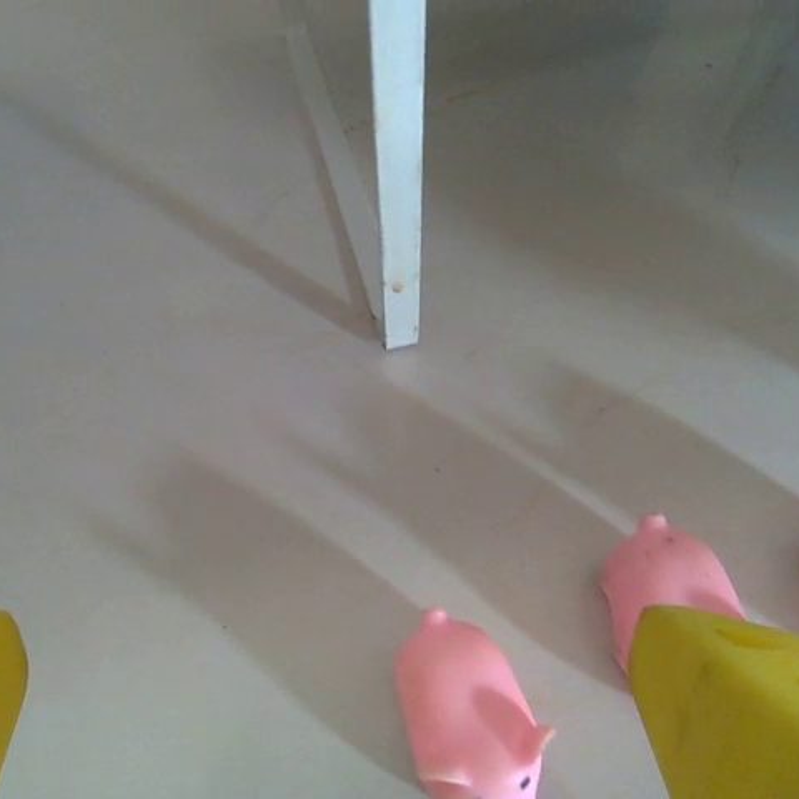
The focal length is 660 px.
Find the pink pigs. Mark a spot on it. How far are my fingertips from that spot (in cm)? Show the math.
Where the fingertips would meet: pixel (324, 642), depth ≈ 9.4 cm
Pink pigs: pixel (470, 698), depth ≈ 15.0 cm
Ahead = object depth - fingertip depth = 15.0 - 9.4 = 5.6 cm
Right of the fingertips ≈ 3.4 cm
Down from the fingertips ≈ 3.4 cm
Total distance = √(ahead² + right² + down²) = √(5.6² + 3.4² + 3.4²) = 7.4 cm
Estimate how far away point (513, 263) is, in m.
0.245
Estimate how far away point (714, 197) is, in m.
0.252
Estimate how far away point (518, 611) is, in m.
0.182
